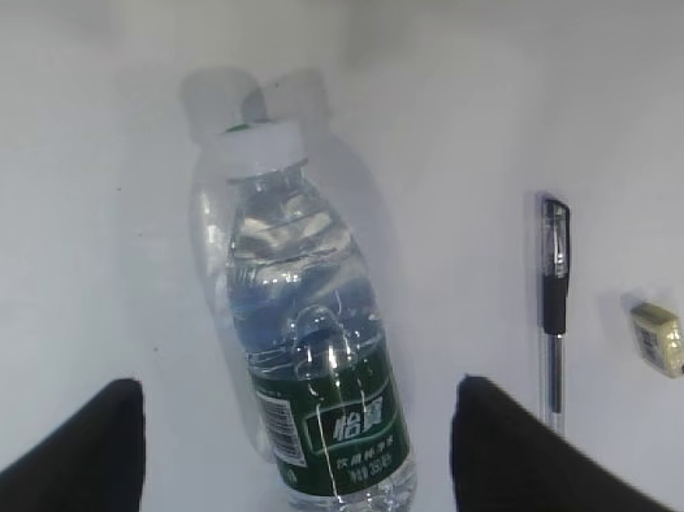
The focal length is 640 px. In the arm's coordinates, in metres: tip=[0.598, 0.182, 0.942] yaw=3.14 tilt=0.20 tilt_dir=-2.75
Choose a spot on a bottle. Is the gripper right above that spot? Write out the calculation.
Bottle: at (307, 395)
Going straight down, the gripper lands at: (233, 237)
Offset right in the image ≈ 0.025 m
Offset up in the image ≈ -0.058 m
Image right, in the arm's axes = (cos(yaw), sin(yaw)) = (cos(3.14), sin(3.14)) = (-1.000, 0.002)
Image up, in the arm's axes = (-sin(yaw), cos(yaw)) = (-0.002, -1.000)
Move = offset right × image right + offset up × image up = 0.025 × (-1.000, 0.002) + (-0.058) × (-0.002, -1.000) = (-0.025, 0.058) m
New position = tip + move = (0.598, 0.182) + (-0.025, 0.058) = (0.573, 0.240) m
Distance to move = √((-0.025)² + 0.058²) = 0.063 m
Lined up (within 0.02 m)? 0.063 ≥ 0.02, so no
